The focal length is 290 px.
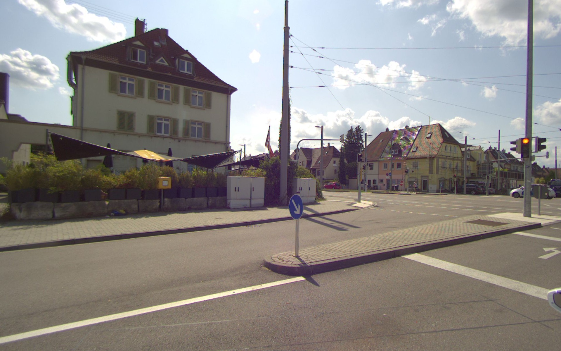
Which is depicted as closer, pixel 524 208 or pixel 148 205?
pixel 148 205

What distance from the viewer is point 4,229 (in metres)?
7.76

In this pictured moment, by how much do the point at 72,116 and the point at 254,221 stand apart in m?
25.2

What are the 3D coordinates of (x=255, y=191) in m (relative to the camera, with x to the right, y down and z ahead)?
(-1.38, 0.66, 14.75)

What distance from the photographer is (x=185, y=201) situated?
12815mm

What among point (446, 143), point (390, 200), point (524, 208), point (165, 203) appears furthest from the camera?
point (446, 143)

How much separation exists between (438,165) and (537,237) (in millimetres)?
50030

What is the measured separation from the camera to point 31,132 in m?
21.6

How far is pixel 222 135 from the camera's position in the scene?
29.7 meters

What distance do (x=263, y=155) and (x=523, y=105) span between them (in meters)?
12.3

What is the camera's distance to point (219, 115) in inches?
1162

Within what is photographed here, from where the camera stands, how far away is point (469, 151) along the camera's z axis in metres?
59.2

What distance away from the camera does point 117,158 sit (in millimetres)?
24778

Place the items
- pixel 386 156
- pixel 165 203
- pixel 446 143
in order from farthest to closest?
pixel 386 156
pixel 446 143
pixel 165 203

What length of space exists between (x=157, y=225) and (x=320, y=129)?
33.7m

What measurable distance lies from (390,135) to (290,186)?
140ft

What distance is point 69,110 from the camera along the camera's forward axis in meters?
26.6

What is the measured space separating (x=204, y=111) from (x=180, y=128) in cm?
294

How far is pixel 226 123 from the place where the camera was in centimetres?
2995

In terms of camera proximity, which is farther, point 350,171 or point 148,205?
point 350,171

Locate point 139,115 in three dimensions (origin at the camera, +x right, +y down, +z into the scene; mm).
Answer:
(-12680, -5285, 25484)

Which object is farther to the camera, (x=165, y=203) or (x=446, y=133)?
(x=446, y=133)

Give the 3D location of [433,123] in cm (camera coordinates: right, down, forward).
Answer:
(2945, -1013, 5625)
